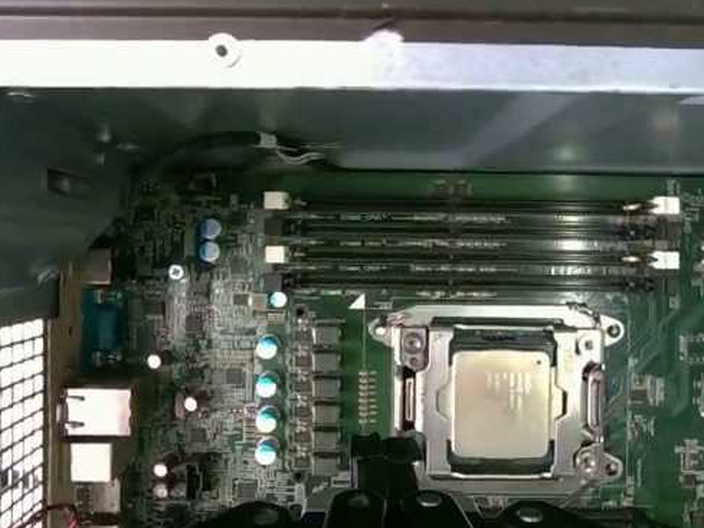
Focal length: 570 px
Compute the depth of the surface at (180, 222) in camera coordinates.
A. 0.23 m
B. 0.41 m
A

Tell me: the surface at (72, 48) or the silver cpu cover at (412, 379), which is nearer the camera?
A. the surface at (72, 48)
B. the silver cpu cover at (412, 379)
A

Need the farther of the surface at (373, 45) and the surface at (516, 318) from the camera.
A. the surface at (373, 45)
B. the surface at (516, 318)
B

